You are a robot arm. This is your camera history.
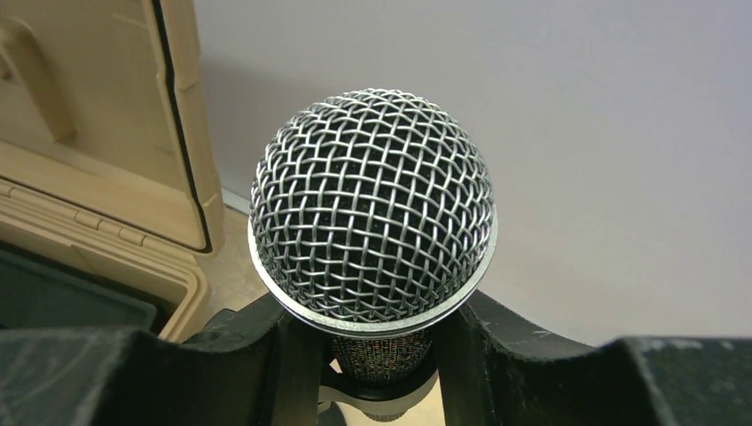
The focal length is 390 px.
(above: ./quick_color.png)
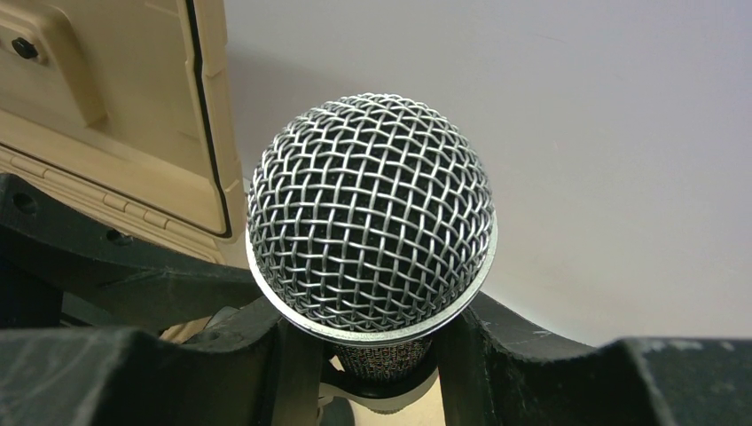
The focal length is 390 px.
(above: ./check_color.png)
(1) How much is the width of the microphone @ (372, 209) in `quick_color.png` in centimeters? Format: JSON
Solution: {"answer_cm": 5.6}
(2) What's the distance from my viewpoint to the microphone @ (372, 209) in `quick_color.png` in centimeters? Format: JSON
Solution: {"answer_cm": 7.6}
